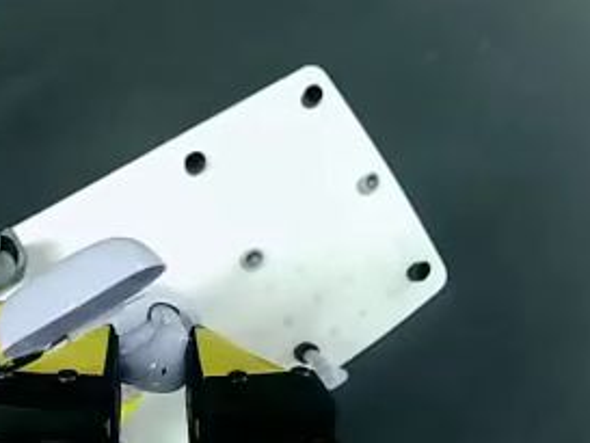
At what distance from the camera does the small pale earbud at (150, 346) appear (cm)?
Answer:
I'd estimate 11.0 cm.
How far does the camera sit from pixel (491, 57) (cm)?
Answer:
Its depth is about 31.9 cm.
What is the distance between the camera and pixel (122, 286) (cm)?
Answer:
It's roughly 10.0 cm from the lens.
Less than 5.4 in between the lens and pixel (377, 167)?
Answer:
no
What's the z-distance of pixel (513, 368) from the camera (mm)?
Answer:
The camera is 290 mm from pixel (513, 368).
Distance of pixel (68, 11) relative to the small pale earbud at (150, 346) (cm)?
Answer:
24.6 cm
